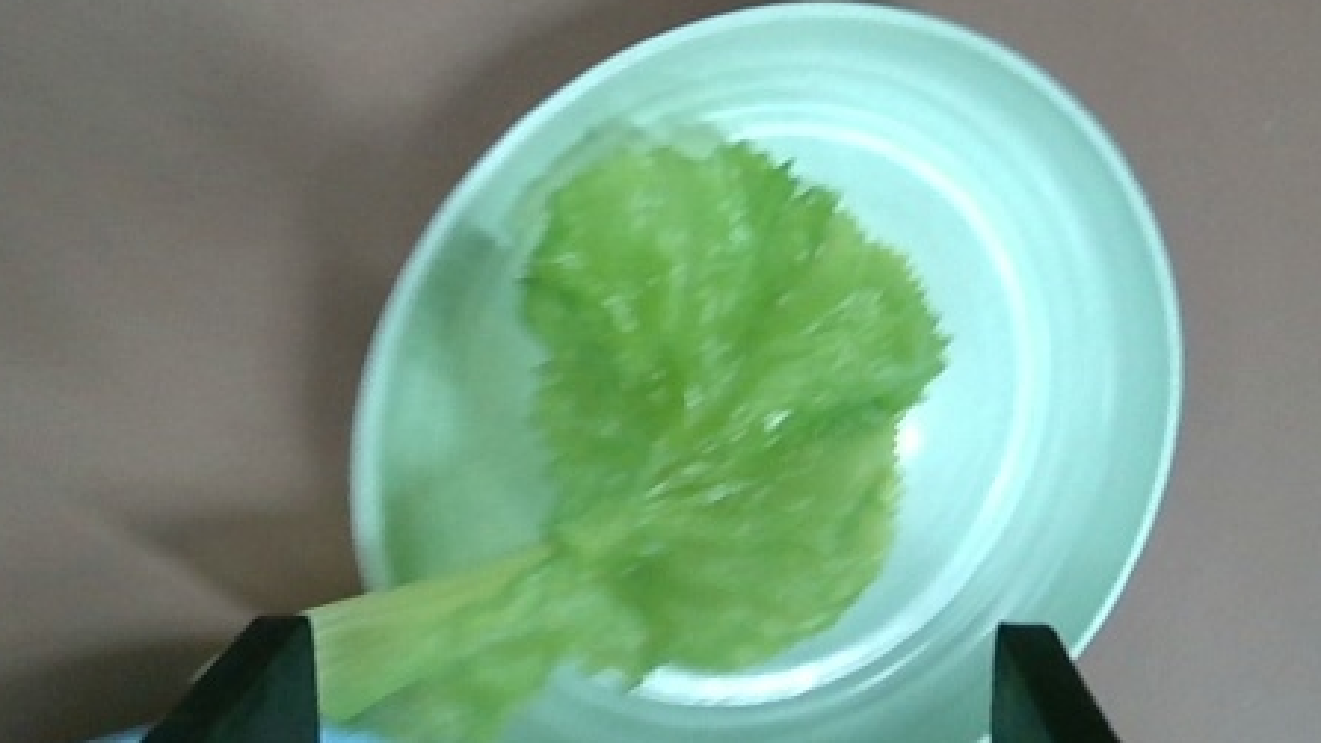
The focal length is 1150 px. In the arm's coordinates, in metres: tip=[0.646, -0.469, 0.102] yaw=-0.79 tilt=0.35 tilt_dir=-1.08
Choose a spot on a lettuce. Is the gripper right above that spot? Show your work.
Lettuce: at (721, 404)
Going straight down, the gripper lands at: (543, 474)
Offset right in the image ≈ 0.037 m
Offset up in the image ≈ 0.014 m
Image right, in the arm's axes = (cos(yaw), sin(yaw)) = (cos(-0.79), sin(-0.79)) = (0.704, -0.710)
Image up, in the arm's axes = (-sin(yaw), cos(yaw)) = (0.710, 0.704)
Move = offset right × image right + offset up × image up = 0.037 × (0.704, -0.710) + 0.014 × (0.710, 0.704) = (0.036, -0.016) m
Goal = tip + move = (0.646, -0.469) + (0.036, -0.016) = (0.682, -0.485) m
Distance to move = √(0.036² + (-0.016)²) = 0.039 m
Lined up (within 0.02 m)? 0.039 ≥ 0.02, so no
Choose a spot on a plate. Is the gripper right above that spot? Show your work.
Plate: at (1076, 270)
Going straight down, the gripper lands at: (543, 474)
Offset right in the image ≈ 0.131 m
Offset up in the image ≈ 0.034 m
Image right, in the arm's axes = (cos(yaw), sin(yaw)) = (cos(-0.79), sin(-0.79)) = (0.704, -0.710)
Image up, in the arm's axes = (-sin(yaw), cos(yaw)) = (0.710, 0.704)
Move = offset right × image right + offset up × image up = 0.131 × (0.704, -0.710) + 0.034 × (0.710, 0.704) = (0.116, -0.069) m
Goal = tip + move = (0.646, -0.469) + (0.116, -0.069) = (0.762, -0.538) m
Distance to move = √(0.116² + (-0.069)²) = 0.135 m
Lined up (within 0.02 m)? 0.135 ≥ 0.02, so no
